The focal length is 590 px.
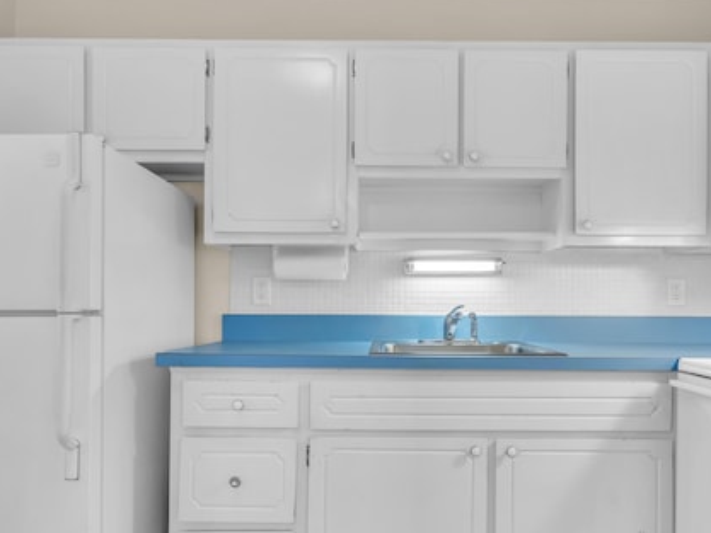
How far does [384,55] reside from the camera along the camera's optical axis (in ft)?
7.32

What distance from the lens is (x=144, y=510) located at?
6.38 feet

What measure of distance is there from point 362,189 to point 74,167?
1.14m

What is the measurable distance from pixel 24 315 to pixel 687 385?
6.16ft

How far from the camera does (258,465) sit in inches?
72.9

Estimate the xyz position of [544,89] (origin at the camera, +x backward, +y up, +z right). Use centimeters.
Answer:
(-220, 66, 71)

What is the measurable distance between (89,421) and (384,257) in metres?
1.30

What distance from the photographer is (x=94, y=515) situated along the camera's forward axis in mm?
1647

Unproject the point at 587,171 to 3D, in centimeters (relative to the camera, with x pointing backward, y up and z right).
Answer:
(-217, 35, 86)

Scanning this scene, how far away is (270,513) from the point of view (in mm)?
1837

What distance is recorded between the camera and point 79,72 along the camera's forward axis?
2316 mm

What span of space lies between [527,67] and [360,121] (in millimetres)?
654

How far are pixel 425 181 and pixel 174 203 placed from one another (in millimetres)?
964

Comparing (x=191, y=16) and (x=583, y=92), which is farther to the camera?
(x=191, y=16)

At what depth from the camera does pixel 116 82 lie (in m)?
2.31

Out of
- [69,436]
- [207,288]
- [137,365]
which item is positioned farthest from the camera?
[207,288]

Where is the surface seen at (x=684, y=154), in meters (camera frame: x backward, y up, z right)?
(-2.13, 0.41, 1.21)

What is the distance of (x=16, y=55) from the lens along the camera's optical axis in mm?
2339

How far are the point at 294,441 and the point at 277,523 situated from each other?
26 centimetres

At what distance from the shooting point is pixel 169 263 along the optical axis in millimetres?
2245

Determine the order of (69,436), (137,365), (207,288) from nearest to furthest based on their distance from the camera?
(69,436) < (137,365) < (207,288)

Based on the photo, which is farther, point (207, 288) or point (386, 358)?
point (207, 288)

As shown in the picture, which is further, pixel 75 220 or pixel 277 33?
pixel 277 33
